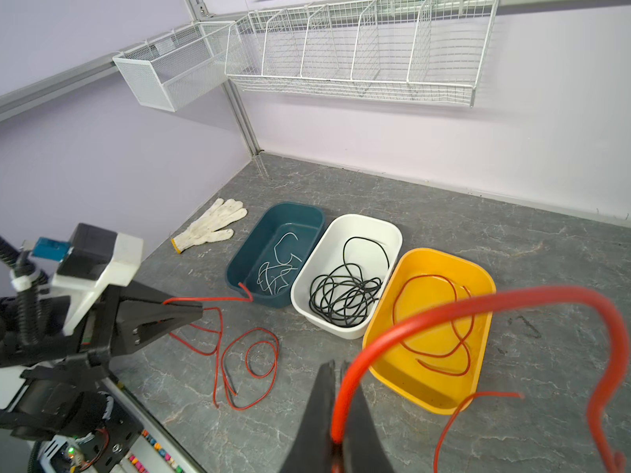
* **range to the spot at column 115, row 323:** 0.265 m
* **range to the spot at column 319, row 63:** 0.670 m
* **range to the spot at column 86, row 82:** 0.597 m
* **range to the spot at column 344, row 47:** 0.612 m
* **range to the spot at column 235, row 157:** 1.001 m
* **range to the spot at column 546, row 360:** 0.397 m
